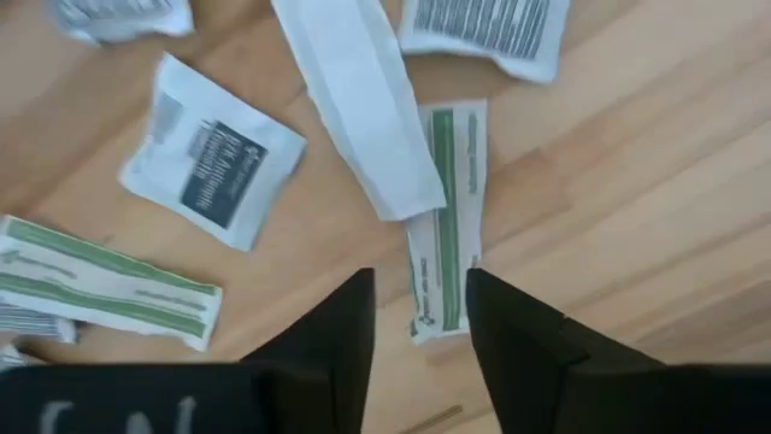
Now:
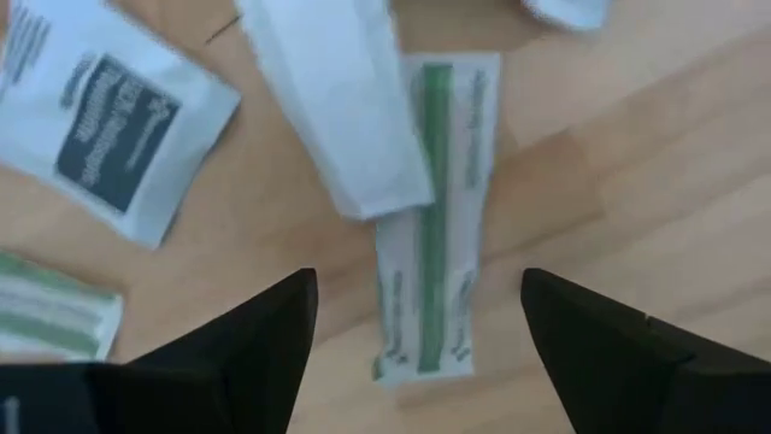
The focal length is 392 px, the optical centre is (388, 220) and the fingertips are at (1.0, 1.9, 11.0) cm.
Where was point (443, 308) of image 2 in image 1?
[458, 282]
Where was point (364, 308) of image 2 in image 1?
[402, 284]
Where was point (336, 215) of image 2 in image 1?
[377, 219]
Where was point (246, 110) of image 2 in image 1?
[311, 149]
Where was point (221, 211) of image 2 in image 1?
[294, 221]
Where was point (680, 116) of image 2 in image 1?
[617, 135]
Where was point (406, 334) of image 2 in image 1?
[432, 303]
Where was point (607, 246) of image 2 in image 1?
[574, 229]
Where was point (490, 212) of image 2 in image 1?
[488, 210]
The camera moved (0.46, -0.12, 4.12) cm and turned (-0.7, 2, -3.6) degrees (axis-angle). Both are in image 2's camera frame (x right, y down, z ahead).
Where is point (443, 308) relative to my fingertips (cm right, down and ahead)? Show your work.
In image 1: (458, 282)
Lens distortion: small
Without the rotation = (458, 282) rotated by (0.7, -2, 3.6) degrees = (440, 281)
Parallax in y = 281 − 308 = -27 px
Pixels from centre = 281 − 220 = 61 px
Depth = (focal length × move down − pixels from centre × move ahead) / parallax = (392 × (-0.12) − 61 × 4.12) / (-27) = (-47.04 − 251.32) / (-27) = -298.36 / (-27) = 11.1 cm
Right of the camera = (x − centre x) × depth / focal length = (443 − 388) × 11.1 / 392 = 1.6 cm
Down from the camera = (y − centre y) × depth / focal length = (308 − 220) × 11.1 / 392 = 2.5 cm
From the fingertips = (right, down, depth) − fingertips = (1.6, 2.5, 11.1) − (1.0, 1.9, 11.0) = (0.6, 0.6, 0.1) cm
Between the fingers? yes
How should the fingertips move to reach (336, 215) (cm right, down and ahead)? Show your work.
In image 1: (377, 219)
Lens distortion: small
Without the rotation = (377, 219) rotated by (0.7, -2, 3.6) degrees = (364, 213)
Parallax in x = 364 − 336 = 28 px
Pixels from centre = 364 − 388 = -24 px
Depth = (focal length × move right − pixels from centre × move ahead) / parallax = (392 × 0.46 − (-24) × 4.12) / 28 = (180.32 − (-98.88)) / 28 = 279.2 / 28 = 10.0 cm
Right of the camera = (x − centre x) × depth / focal length = (336 − 388) × 10.0 / 392 = -1.3 cm
Down from the camera = (y − centre y) × depth / focal length = (215 − 220) × 10.0 / 392 = -0.1 cm
From the fingertips = (right, down, depth) − fingertips = (-1.3, -0.1, 10.0) − (1.0, 1.9, 11.0) = (-2.3, -2.0, -1.0) cm
Between the fingers? no
